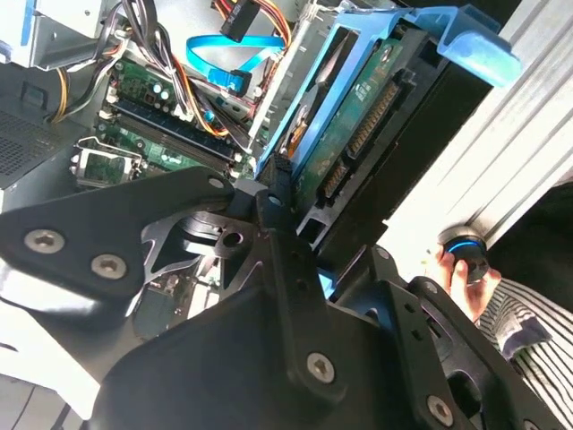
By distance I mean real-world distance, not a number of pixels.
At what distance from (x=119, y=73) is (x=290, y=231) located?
34.5 centimetres

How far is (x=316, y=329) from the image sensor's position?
71 mm

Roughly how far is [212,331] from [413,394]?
0.131ft

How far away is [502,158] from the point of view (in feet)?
1.438

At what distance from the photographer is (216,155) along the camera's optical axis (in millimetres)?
397

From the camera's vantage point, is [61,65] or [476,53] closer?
[476,53]

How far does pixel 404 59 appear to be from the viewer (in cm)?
10.5

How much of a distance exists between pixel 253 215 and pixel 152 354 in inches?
2.32

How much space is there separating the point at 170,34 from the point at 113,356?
1.237ft

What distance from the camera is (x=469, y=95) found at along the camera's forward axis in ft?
0.337

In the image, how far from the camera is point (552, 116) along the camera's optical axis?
16.20 inches

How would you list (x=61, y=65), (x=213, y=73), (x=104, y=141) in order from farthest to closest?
(x=104, y=141) > (x=61, y=65) > (x=213, y=73)

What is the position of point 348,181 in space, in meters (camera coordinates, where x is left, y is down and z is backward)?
(-0.021, -0.011, -0.119)

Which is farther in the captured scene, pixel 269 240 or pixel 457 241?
pixel 457 241

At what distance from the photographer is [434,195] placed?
0.465 m

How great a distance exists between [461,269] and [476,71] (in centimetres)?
41.7

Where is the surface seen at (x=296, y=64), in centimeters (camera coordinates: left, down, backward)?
(-0.8, -10.1, -24.1)

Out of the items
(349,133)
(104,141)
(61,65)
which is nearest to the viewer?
(349,133)

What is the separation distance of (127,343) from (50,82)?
41.6 cm

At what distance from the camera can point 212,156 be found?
15.85 inches

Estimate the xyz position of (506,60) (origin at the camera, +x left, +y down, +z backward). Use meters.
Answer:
(-0.057, -0.040, -0.091)

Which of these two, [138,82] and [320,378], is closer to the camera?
[320,378]

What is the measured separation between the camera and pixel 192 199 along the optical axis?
0.318ft
